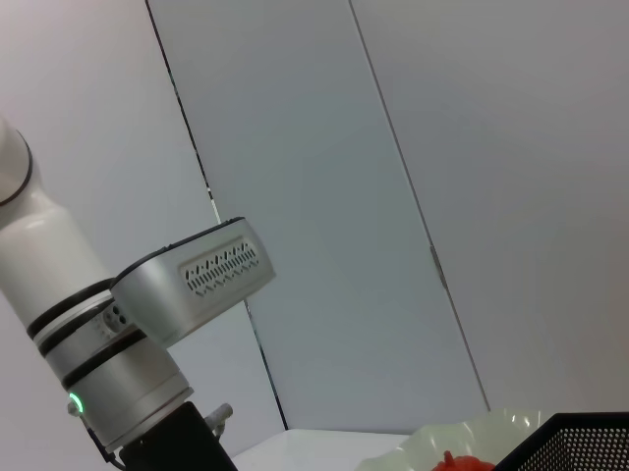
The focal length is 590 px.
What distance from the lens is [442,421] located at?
69.6 centimetres

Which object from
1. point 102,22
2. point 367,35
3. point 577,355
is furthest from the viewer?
point 102,22

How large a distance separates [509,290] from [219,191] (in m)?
0.52

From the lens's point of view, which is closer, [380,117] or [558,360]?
[558,360]

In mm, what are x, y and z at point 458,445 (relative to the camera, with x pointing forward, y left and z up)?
(528, -121, -185)

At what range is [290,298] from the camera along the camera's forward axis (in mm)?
870

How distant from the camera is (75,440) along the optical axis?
2.618 feet

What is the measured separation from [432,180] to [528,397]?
9.46 inches

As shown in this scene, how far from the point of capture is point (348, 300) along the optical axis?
772 millimetres

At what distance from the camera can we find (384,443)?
0.73 meters

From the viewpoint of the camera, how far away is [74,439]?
797 millimetres

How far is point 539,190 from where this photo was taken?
54.0 cm

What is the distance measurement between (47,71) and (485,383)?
738 millimetres

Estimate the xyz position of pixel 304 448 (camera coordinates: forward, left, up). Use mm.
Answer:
(819, 23, -291)

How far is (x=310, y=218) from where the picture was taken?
0.79 m

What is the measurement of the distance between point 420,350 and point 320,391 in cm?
22.3

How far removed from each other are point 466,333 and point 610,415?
32.5 cm

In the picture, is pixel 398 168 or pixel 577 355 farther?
pixel 398 168

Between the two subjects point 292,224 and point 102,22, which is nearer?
point 292,224

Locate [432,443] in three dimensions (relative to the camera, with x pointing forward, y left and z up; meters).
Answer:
(0.532, -0.099, -0.184)

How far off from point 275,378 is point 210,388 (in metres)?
0.10

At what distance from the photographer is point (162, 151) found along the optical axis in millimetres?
944

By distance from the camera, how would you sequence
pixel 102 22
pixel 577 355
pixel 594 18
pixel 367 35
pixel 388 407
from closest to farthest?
1. pixel 594 18
2. pixel 577 355
3. pixel 367 35
4. pixel 388 407
5. pixel 102 22
